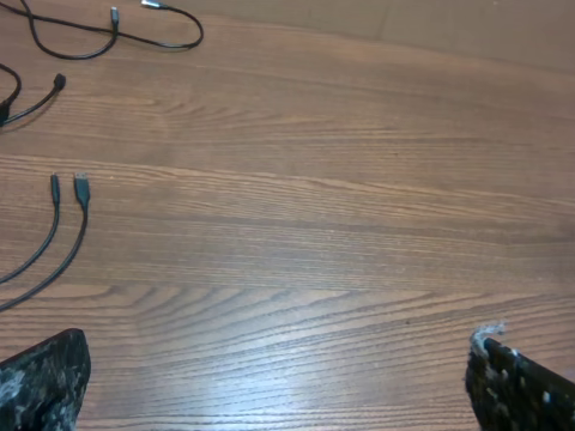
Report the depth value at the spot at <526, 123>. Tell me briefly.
The spot at <526, 123> is at a depth of 0.720 m.

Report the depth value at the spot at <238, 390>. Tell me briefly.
The spot at <238, 390> is at a depth of 0.358 m.

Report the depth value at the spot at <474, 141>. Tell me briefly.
The spot at <474, 141> is at a depth of 0.652 m.

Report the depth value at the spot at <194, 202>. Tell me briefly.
The spot at <194, 202> is at a depth of 0.463 m.

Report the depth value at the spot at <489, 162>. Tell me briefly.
The spot at <489, 162> is at a depth of 0.631 m.

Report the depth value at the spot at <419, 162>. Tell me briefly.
The spot at <419, 162> is at a depth of 0.592 m.

